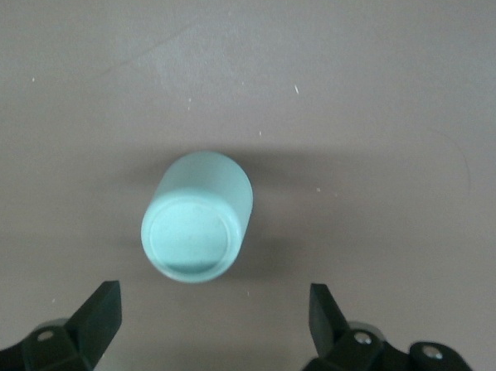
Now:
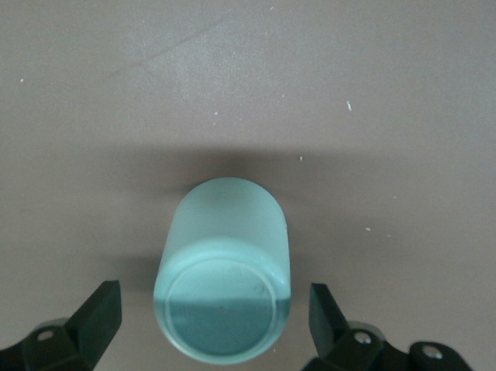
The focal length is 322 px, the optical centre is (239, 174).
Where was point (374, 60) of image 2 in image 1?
[315, 51]
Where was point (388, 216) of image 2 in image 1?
[334, 179]
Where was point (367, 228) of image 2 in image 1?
[318, 190]
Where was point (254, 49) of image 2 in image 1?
[218, 46]
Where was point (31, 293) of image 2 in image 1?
[47, 253]
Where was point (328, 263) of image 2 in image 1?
[287, 220]
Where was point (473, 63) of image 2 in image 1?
[395, 51]
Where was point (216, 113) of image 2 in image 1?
[190, 99]
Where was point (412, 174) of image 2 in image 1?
[352, 143]
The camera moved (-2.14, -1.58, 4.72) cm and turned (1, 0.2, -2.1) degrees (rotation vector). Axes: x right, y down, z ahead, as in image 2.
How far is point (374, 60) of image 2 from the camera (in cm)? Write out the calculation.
Same point in image 1: (315, 51)
Lens distortion: small
With the camera's turn undone = (315, 51) rotated by (-1, -0.2, 2.1) degrees = (318, 60)
Shift in x = 318 - 374 = -56 px
Pixels from centre = 318 - 239 = 79 px
Depth = (focal length * move right - pixels from centre * move ahead) / shift = (322 * (-2.14) - 79 * 4.72) / (-56) = (-689.08 - 372.88) / (-56) = -1061.96 / (-56) = 19.0 cm
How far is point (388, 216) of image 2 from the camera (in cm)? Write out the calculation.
Same point in image 1: (334, 179)
Lens distortion: small
With the camera's turn undone = (334, 179) rotated by (-1, -0.2, 2.1) degrees = (332, 188)
Shift in x = 332 - 388 = -56 px
Pixels from centre = 332 - 239 = 93 px
Depth = (focal length * move right - pixels from centre * move ahead) / shift = (322 * (-2.14) - 93 * 4.72) / (-56) = (-689.08 - 438.96) / (-56) = -1128.04 / (-56) = 20.1 cm
